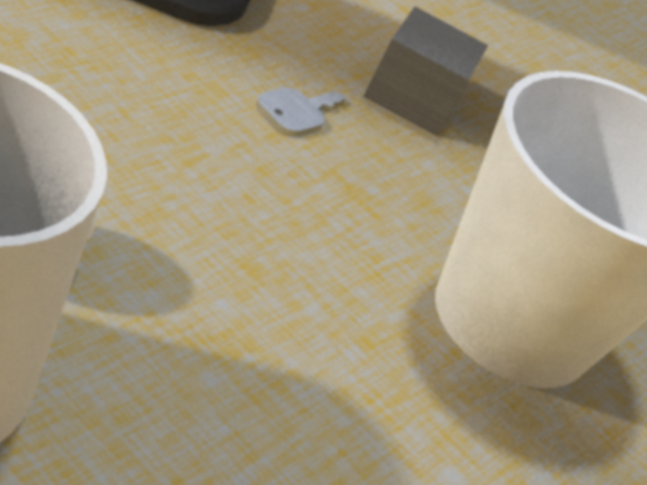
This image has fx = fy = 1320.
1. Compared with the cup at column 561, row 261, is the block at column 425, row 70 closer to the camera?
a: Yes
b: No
b
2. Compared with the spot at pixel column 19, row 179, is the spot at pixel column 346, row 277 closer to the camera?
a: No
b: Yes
a
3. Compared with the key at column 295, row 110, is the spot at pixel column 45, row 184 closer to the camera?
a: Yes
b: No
a
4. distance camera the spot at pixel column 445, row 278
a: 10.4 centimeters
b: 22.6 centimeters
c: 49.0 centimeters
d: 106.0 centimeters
c
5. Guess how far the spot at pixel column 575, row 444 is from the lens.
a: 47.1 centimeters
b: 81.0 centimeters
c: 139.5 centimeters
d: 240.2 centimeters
a
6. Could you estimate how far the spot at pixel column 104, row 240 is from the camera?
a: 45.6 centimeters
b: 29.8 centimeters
a
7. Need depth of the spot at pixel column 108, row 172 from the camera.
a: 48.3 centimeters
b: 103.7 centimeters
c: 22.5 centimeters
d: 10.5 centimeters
a
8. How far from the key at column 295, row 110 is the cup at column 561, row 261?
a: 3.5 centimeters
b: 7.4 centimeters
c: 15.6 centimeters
c
